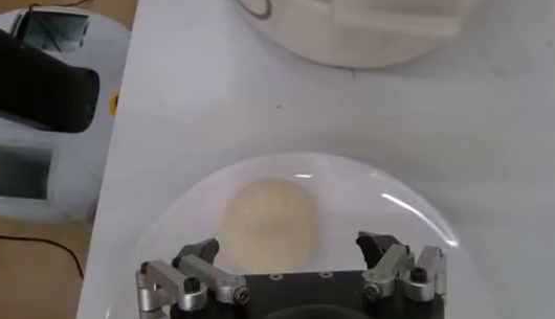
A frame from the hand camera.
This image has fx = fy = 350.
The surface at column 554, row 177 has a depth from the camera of 341 millimetres.
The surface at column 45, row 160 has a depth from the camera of 809 millimetres.
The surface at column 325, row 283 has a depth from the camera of 155 millimetres.
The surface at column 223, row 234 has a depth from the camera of 290 millimetres.
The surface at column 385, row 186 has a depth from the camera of 306 millimetres.
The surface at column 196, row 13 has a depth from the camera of 355 millimetres.
